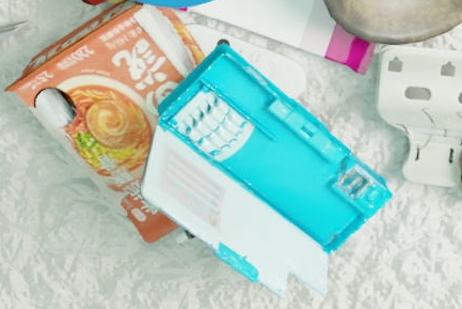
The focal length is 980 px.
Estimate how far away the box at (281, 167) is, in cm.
89.3
